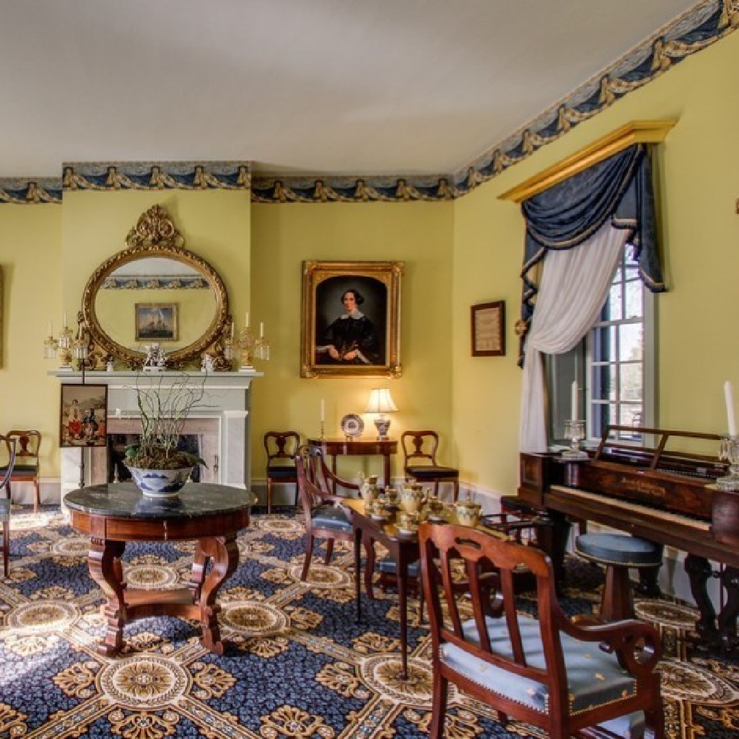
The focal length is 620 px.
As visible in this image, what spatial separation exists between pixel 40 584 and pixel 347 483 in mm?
2231

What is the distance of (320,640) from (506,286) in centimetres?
394

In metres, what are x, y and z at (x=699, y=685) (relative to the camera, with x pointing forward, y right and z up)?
(2.89, 1.54, -1.48)

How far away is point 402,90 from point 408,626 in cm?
404

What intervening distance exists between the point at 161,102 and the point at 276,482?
386 centimetres

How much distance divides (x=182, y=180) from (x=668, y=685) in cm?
631

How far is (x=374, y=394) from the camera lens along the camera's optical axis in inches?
273

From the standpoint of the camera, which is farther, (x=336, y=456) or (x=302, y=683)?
(x=336, y=456)

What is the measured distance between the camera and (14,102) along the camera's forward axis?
17.3 feet

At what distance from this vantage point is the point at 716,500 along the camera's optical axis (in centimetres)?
271

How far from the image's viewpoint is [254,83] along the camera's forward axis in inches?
194

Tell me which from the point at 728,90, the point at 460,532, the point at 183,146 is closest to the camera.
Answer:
the point at 460,532

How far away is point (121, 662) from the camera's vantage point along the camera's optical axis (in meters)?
3.06

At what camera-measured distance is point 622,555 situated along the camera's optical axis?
3.29 metres

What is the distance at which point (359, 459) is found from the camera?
7.19 m

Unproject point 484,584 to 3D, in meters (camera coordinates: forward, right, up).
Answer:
(2.67, 0.49, -0.93)

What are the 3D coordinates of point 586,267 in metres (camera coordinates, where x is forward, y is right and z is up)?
(4.73, 1.66, 0.78)

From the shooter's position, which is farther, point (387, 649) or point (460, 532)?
point (387, 649)

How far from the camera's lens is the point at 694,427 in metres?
3.91

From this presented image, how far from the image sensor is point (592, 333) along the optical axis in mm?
5188

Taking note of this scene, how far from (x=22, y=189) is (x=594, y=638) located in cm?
777

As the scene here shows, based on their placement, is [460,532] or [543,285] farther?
[543,285]

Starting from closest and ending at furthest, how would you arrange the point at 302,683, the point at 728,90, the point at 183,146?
the point at 302,683, the point at 728,90, the point at 183,146
